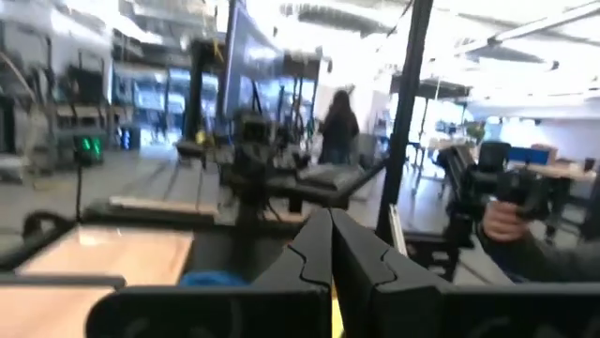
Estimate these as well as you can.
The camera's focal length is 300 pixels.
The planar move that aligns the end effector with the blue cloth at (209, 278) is fifteen centimetres left and twenty-four centimetres down.
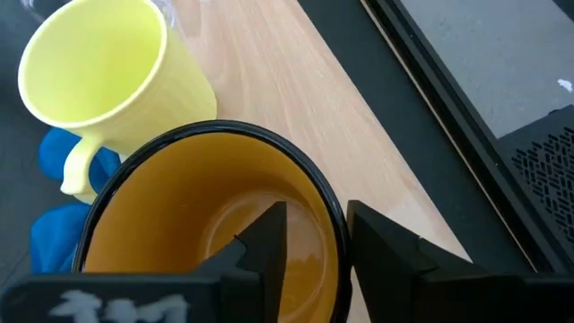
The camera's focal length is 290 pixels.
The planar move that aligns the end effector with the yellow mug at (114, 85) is thirteen centimetres left and four centimetres up.
